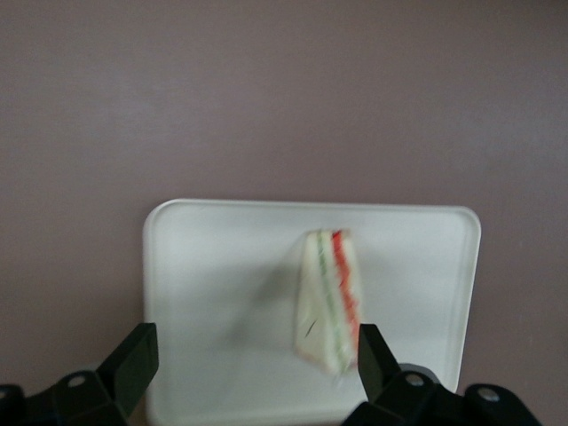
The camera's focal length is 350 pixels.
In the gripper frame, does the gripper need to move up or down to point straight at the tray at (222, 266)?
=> Down.
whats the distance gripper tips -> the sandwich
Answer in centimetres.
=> 20.9 centimetres.
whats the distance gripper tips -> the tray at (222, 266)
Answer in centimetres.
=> 21.1 centimetres.
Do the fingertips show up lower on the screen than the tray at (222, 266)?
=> Yes.
